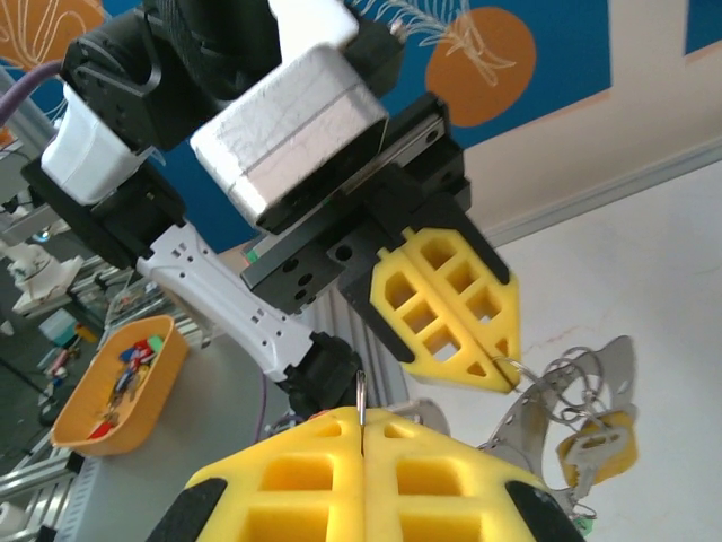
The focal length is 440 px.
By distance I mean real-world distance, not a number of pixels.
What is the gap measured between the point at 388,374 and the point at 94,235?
395mm

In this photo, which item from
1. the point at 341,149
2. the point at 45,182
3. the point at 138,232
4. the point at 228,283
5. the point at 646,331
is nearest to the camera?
the point at 341,149

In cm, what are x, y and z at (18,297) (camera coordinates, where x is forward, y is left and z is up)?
(122.9, 95.2, -7.4)

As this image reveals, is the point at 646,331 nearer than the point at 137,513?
Yes

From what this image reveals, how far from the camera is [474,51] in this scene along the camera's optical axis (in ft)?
2.019

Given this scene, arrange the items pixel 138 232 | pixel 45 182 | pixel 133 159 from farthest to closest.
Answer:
pixel 138 232
pixel 45 182
pixel 133 159

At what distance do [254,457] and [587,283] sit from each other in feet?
2.025

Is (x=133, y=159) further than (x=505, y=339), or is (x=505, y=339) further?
(x=133, y=159)

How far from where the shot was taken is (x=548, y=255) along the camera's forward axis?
65.6cm

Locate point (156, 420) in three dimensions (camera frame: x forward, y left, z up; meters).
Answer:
(0.713, 0.328, -0.242)

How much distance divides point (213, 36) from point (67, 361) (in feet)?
9.710

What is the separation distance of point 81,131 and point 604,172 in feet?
2.567

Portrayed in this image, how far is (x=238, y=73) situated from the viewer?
183 millimetres

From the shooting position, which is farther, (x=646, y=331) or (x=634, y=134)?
(x=634, y=134)

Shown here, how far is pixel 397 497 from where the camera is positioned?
0.198ft

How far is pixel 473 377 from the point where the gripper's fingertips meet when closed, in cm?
6.6

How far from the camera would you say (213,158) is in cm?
10.6

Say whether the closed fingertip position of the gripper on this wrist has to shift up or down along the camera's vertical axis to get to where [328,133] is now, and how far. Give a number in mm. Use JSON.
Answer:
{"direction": "up", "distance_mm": 65}

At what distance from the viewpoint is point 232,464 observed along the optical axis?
6.8cm

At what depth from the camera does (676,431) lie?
431mm

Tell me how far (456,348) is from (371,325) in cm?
3.2

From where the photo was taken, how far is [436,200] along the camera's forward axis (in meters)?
0.155

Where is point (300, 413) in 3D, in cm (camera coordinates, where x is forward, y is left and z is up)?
(50.9, 6.7, -16.4)

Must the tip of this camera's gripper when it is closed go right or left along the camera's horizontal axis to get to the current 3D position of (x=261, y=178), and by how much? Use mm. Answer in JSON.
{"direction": "left", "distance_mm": 24}

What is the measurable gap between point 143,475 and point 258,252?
0.642 meters

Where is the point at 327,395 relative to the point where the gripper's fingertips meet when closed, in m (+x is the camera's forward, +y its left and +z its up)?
(0.386, 0.035, -0.101)

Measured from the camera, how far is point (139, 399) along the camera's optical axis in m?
0.680
